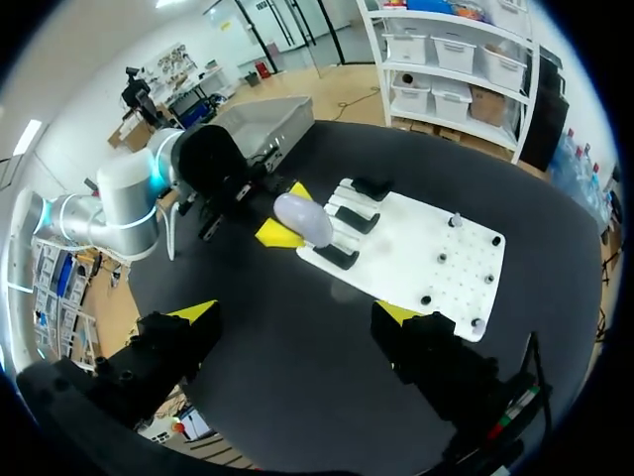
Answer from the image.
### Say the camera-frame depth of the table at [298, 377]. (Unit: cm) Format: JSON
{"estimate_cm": 22.7}

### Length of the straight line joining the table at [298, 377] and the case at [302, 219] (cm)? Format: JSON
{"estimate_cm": 21.2}

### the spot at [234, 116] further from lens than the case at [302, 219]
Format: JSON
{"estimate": true}

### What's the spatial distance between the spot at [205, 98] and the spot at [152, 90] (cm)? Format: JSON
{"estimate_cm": 107.4}

